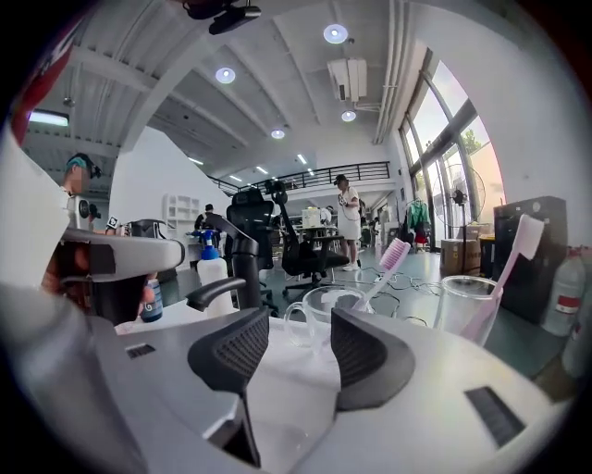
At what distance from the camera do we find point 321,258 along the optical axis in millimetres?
1096

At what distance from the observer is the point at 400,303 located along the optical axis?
109.9 centimetres

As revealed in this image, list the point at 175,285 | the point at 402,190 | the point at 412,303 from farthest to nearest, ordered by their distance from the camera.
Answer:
the point at 402,190
the point at 175,285
the point at 412,303

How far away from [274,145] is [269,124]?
1.123 m

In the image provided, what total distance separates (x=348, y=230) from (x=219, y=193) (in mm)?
4552

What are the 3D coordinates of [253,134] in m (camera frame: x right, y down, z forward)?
(-2.406, -5.599, 6.253)

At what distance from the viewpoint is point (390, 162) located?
15.991 feet

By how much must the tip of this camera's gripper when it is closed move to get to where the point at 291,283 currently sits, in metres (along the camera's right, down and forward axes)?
(-0.092, 0.562, 1.781)

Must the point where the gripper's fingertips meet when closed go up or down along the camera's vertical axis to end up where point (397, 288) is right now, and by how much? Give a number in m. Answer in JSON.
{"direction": "down", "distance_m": 0.534}

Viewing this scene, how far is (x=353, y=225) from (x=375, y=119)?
616.1 cm

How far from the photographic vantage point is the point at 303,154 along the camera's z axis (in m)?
6.267

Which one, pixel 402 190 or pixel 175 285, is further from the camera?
pixel 402 190

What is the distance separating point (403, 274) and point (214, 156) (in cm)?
991.5

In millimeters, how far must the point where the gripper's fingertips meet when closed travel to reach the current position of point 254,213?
1387

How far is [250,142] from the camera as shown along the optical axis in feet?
22.247

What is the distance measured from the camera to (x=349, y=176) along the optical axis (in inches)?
225.95

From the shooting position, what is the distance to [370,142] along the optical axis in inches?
203.75

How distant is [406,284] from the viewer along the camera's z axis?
1476 mm

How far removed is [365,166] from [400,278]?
5.552m

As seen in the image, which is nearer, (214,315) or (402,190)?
(214,315)

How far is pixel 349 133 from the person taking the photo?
211.67 inches

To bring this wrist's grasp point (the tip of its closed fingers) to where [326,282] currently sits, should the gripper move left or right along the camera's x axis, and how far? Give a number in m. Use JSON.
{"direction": "right", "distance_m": 0.377}

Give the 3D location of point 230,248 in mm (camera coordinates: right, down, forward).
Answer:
(-695, 93, 1341)

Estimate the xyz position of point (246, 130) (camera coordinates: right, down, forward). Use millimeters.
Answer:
(-2704, -5595, 5895)

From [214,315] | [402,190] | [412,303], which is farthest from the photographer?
[402,190]

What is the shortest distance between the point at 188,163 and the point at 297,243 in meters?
4.453

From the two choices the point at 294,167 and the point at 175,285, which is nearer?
the point at 175,285
